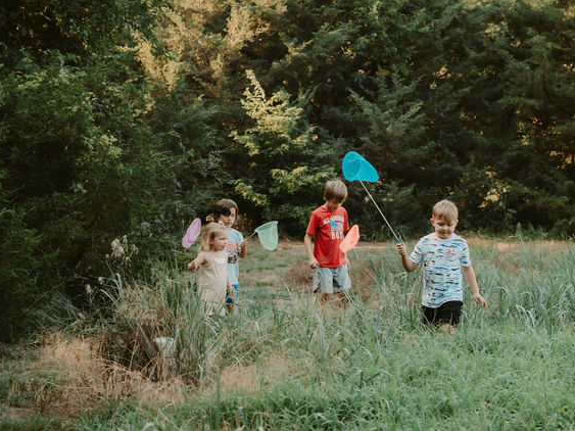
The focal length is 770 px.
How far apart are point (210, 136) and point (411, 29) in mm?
5860

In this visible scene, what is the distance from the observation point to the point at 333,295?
25.9 feet

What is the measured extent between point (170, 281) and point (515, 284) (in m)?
3.46

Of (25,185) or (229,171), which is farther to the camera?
(229,171)

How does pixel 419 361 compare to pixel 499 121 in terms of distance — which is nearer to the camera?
pixel 419 361

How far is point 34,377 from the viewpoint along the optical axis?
5749 millimetres

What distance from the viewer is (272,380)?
5032 millimetres

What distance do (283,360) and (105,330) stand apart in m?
1.43

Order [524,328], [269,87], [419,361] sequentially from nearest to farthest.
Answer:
[419,361], [524,328], [269,87]

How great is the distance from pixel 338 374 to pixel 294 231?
13694 mm

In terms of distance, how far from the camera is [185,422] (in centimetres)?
419

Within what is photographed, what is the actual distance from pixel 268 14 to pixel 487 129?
7114mm

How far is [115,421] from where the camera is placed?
15.2 feet

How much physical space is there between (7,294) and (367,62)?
1548cm

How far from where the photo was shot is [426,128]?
2026 centimetres

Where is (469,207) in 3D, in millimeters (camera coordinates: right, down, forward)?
(4901, -200, 20706)

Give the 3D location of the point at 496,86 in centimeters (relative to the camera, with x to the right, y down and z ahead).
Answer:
(575, -353, 2130)

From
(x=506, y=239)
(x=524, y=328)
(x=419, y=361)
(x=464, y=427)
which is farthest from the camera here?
(x=506, y=239)

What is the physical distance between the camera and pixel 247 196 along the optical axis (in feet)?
59.8

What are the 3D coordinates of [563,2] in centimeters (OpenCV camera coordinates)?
(762, -586, 2154)

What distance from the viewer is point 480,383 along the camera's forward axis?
4636 millimetres

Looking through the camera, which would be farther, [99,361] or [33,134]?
[33,134]

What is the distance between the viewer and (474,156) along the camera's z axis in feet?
69.3
